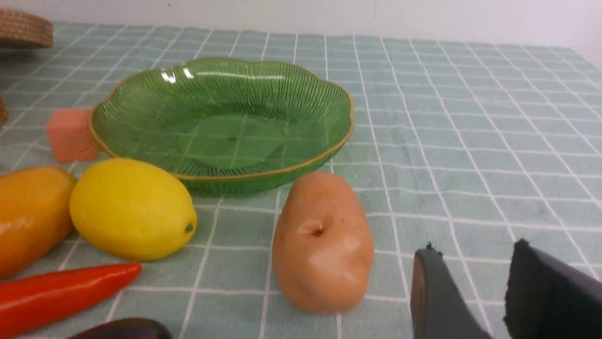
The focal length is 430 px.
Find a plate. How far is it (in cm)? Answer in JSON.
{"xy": [237, 123], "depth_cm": 47.5}
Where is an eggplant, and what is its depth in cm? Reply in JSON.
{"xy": [138, 324], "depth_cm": 23.0}
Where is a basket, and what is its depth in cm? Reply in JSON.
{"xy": [26, 29], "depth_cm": 50.5}
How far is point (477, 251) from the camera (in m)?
0.330
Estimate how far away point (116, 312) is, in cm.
27.3
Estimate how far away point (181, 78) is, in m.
0.496
